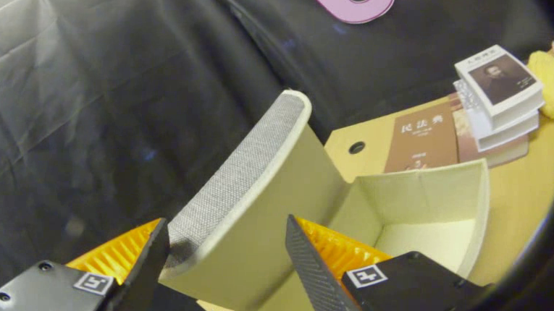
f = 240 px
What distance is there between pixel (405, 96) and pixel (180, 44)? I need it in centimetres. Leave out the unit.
86.7
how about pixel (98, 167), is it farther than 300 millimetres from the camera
yes
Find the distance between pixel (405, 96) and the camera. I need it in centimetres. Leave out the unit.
76.7
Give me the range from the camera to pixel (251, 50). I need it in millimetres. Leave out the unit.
856
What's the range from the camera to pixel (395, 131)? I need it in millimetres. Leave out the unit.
604
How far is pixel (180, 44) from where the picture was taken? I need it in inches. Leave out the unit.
28.7
